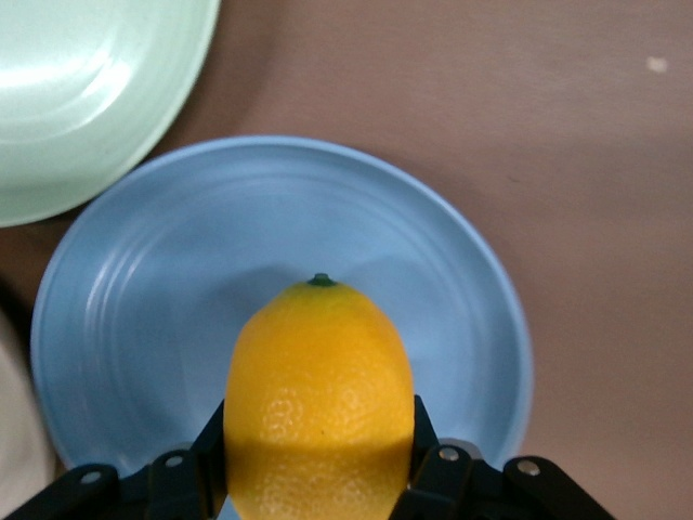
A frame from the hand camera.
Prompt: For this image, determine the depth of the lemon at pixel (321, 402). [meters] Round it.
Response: 0.11

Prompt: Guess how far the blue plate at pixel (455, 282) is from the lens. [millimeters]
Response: 167

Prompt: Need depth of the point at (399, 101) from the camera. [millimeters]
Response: 161

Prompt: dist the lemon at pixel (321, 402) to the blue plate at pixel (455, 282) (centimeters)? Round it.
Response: 8

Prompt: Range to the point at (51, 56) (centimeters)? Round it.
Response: 15

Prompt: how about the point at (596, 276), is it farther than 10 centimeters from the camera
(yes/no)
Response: yes

